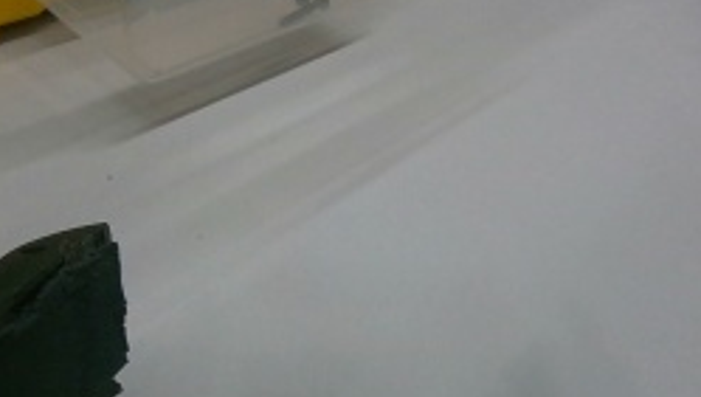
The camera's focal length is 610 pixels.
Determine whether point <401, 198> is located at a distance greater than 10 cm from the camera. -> Yep.
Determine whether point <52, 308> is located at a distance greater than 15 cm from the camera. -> Nope.
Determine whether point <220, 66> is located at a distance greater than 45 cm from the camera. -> Nope.
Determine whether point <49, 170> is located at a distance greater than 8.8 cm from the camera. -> Yep.
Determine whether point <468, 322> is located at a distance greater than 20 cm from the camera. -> Nope.
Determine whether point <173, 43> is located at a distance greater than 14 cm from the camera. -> Yep.
